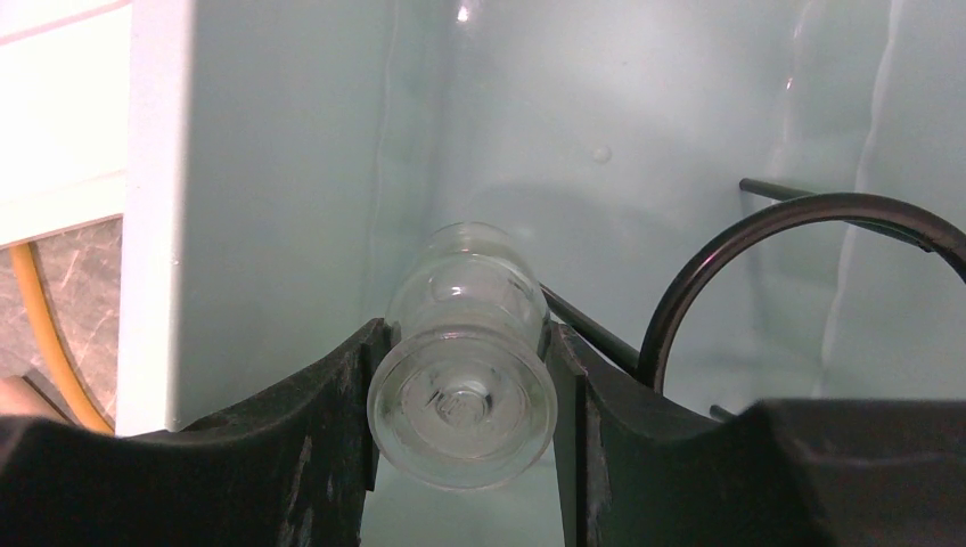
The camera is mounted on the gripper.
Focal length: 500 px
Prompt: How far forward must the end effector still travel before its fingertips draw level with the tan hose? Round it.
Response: Around 7 cm

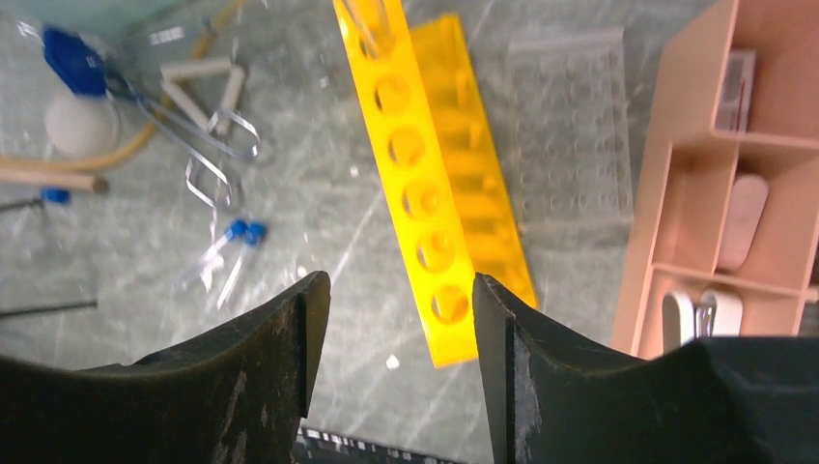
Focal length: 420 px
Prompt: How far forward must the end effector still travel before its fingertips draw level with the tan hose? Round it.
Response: Around 20 cm

